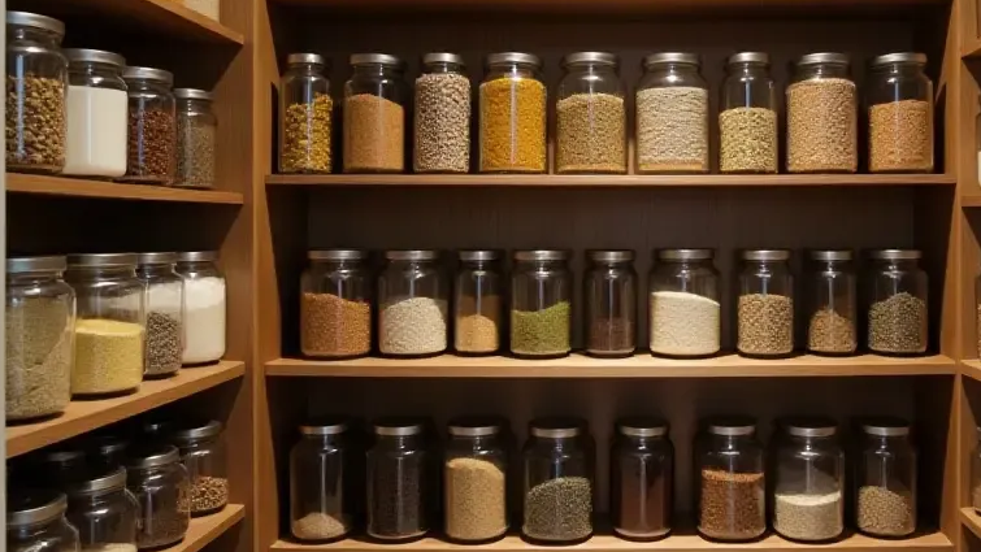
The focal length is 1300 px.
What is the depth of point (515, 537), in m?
2.228
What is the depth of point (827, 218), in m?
2.380
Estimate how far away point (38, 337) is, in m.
1.607
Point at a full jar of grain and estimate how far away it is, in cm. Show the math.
Position in the image: (35, 94)
Endpoints: (33, 12), (38, 173)
Apparent size = sqrt((38 - 33)^2 + (173 - 12)^2) = 161 px
Real size: about 19.9 cm
Depth = focal length * real size / apparent size = 1300 * 19.9 / 161 = 160.7 cm
